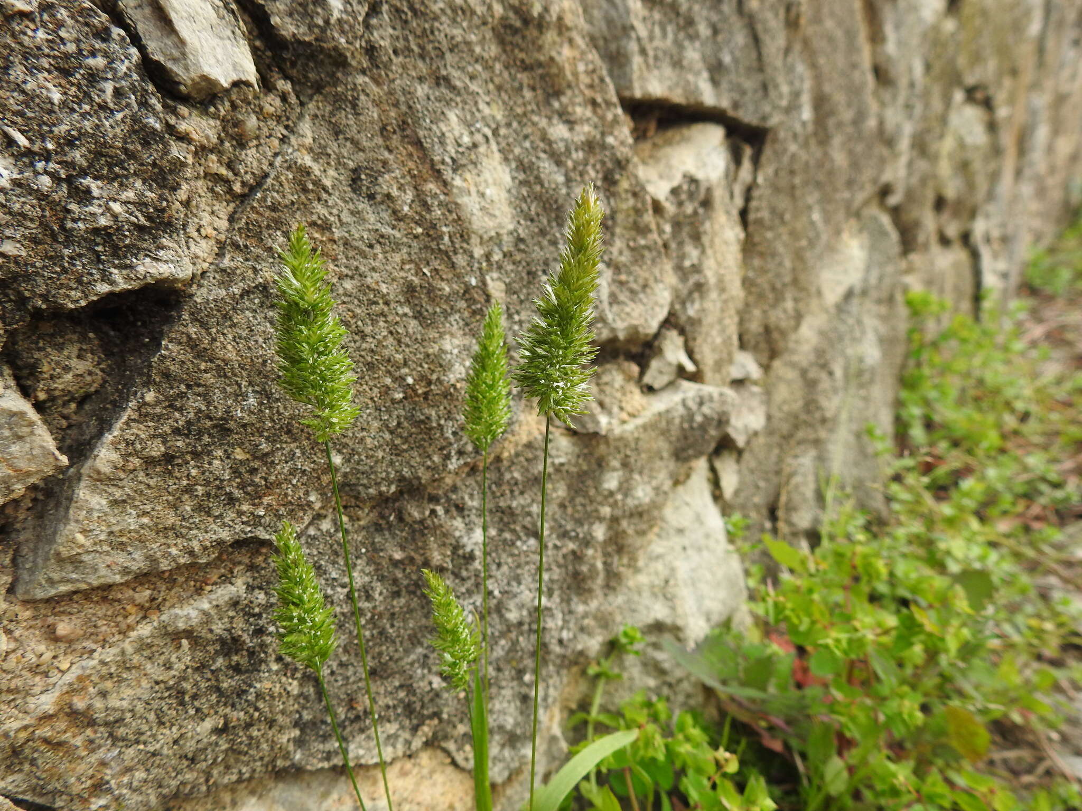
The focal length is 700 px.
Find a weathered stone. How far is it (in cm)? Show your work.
Pixel: (698, 238)
Edges: (683, 125), (719, 383)
Apparent size = sqrt((719 - 683)^2 + (383 - 125)^2) = 260 px
True size: about 12.1 cm
Depth = focal length * true size / apparent size = 700 * 12.1 / 260 = 32.6 cm
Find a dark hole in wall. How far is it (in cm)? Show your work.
Pixel: (692, 114)
Edges: (621, 98), (758, 158)
Apparent size = sqrt((758 - 621)^2 + (158 - 98)^2) = 150 px
True size: about 7.0 cm
Depth = focal length * true size / apparent size = 700 * 7.0 / 150 = 32.7 cm
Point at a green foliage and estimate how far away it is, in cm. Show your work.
Pixel: (566, 319)
Edges: (547, 414), (590, 185)
Apparent size = sqrt((590 - 547)^2 + (414 - 185)^2) = 233 px
True size: about 6.3 cm
Depth = focal length * true size / apparent size = 700 * 6.3 / 233 = 18.9 cm
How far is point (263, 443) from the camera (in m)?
0.208
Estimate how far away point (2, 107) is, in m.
0.163
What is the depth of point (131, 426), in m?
0.187
